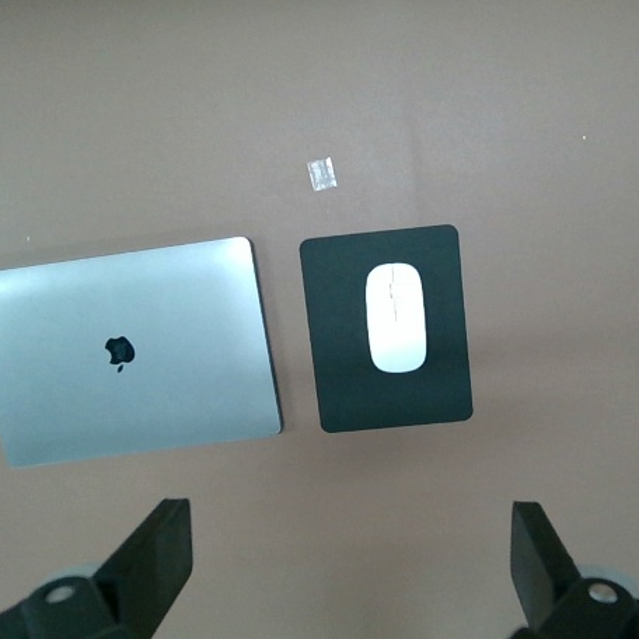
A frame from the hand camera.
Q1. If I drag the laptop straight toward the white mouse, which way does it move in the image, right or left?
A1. Right

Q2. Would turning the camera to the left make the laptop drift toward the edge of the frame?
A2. No

